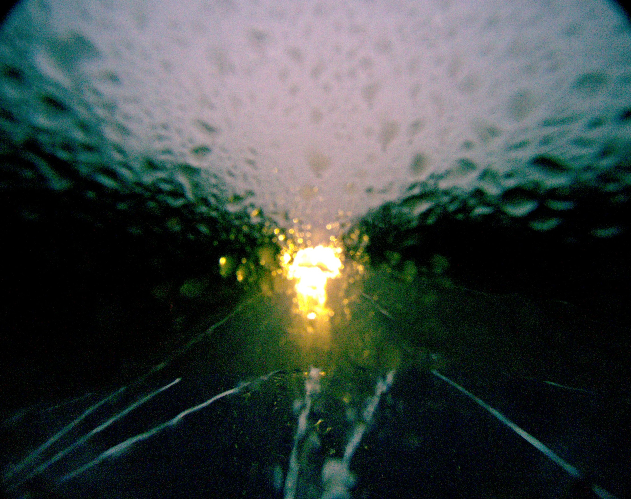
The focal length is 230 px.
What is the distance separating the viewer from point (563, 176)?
34.4ft

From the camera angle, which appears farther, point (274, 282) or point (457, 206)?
point (457, 206)

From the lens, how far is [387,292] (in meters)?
9.11

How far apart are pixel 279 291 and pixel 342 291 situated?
273 cm

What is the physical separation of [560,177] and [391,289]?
9761 mm

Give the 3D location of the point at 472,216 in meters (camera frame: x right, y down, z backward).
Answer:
(10.53, -2.18, -15.53)

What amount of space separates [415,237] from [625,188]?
16477 mm

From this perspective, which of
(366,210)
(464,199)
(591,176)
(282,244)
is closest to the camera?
(591,176)

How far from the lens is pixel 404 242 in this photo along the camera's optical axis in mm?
26527

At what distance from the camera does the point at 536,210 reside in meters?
11.0

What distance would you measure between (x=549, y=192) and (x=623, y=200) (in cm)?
243

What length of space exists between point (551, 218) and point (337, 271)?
1285cm

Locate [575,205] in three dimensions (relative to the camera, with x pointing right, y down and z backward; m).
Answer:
(10.90, -1.80, -9.66)

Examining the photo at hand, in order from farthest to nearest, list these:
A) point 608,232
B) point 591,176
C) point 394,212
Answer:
point 394,212 > point 591,176 > point 608,232

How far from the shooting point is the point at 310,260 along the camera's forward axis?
942 inches

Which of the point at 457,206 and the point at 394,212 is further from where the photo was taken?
the point at 394,212

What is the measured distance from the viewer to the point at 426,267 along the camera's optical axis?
736 inches

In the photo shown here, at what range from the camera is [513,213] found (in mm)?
13197

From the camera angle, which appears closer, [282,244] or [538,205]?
[538,205]

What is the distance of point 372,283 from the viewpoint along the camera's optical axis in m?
11.3

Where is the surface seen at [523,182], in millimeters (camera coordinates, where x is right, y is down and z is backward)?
(12085, -3865, -13478)

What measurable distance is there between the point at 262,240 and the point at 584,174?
2856 cm

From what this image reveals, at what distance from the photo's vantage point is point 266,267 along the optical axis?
30.7m
